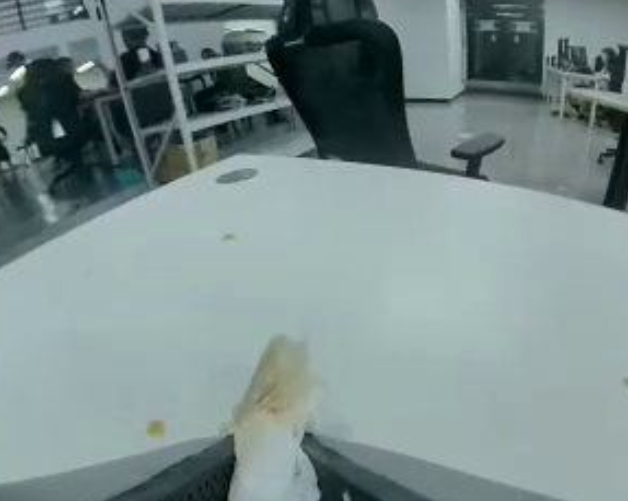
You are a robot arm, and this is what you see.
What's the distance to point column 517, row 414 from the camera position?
12.0 centimeters
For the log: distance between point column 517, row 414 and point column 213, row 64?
234.1 centimeters
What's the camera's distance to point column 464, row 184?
32.7 centimeters
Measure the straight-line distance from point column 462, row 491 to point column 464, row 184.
28.7 centimeters
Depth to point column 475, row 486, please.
10.9 centimeters
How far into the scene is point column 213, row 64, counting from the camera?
194.6 centimeters
